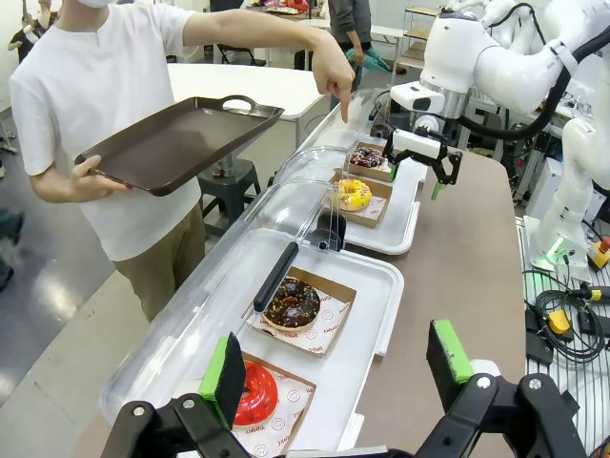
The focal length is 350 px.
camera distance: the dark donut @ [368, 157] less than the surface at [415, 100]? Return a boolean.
false

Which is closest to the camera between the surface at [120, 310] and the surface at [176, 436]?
the surface at [176, 436]

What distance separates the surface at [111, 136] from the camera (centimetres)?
53.4 cm

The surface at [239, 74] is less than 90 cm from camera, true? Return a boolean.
false

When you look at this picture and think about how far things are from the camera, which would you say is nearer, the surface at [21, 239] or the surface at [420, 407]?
the surface at [420, 407]

